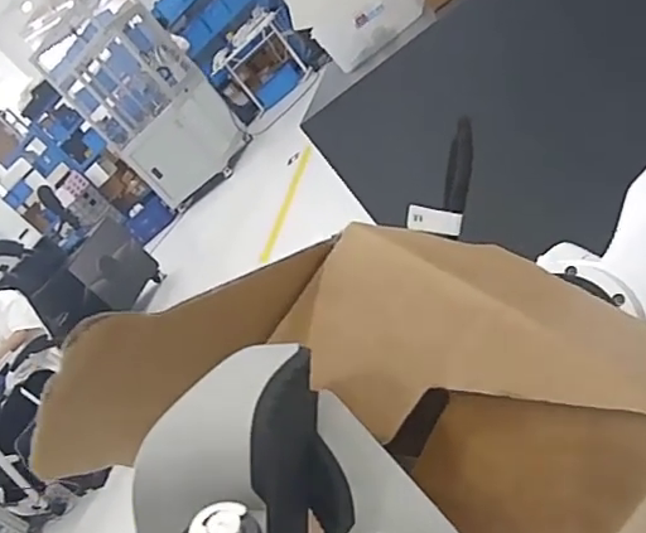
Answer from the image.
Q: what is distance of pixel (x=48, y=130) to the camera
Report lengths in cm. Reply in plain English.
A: The range from the camera to pixel (x=48, y=130) is 704.3 cm.
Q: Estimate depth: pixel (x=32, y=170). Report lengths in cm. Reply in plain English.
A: The depth of pixel (x=32, y=170) is 512.6 cm.
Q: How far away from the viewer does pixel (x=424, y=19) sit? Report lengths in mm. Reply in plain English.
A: Relative to the camera, pixel (x=424, y=19) sits at a depth of 1144 mm.
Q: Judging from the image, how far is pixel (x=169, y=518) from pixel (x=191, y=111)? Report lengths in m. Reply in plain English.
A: Pixel (x=191, y=111) lies at a distance from pixel (x=169, y=518) of about 6.477 m.
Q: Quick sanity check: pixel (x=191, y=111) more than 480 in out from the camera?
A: No.
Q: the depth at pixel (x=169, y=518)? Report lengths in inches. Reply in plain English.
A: Looking through the camera, pixel (x=169, y=518) is about 3.7 in away.
